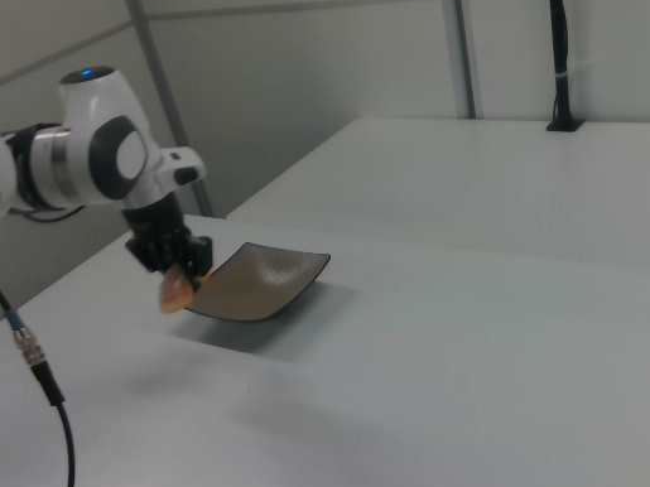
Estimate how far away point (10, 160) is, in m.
0.695
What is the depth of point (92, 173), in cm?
87.9
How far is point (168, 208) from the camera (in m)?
1.054
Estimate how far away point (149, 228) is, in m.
1.052
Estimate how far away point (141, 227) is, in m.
1.051
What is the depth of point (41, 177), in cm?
88.5
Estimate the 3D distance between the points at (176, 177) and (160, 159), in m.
0.030
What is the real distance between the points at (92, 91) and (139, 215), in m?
0.184
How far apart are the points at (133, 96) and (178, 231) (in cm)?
20.0
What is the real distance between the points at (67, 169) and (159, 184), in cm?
15.3
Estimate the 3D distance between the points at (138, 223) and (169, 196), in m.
0.057
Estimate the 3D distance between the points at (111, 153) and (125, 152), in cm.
2.2
